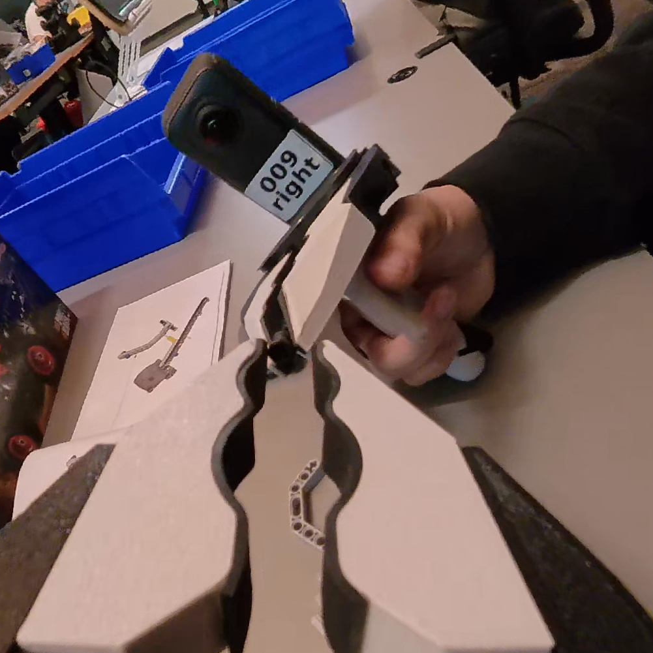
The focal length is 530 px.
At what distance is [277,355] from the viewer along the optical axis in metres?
0.156

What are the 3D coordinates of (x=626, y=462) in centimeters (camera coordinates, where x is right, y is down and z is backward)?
(12.4, 6.0, -22.3)

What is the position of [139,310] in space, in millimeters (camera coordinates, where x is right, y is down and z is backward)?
(-179, -9, -493)

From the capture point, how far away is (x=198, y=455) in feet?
0.294

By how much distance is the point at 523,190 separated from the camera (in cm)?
29.2

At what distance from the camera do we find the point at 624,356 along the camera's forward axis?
0.866 feet

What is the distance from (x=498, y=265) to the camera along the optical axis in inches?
11.48

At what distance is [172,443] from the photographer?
9.3 centimetres

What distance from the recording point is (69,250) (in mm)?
579

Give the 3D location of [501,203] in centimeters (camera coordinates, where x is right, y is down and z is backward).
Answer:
(8.8, -5.8, -28.9)

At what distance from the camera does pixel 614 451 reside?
22.9cm

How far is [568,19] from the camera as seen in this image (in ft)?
4.104
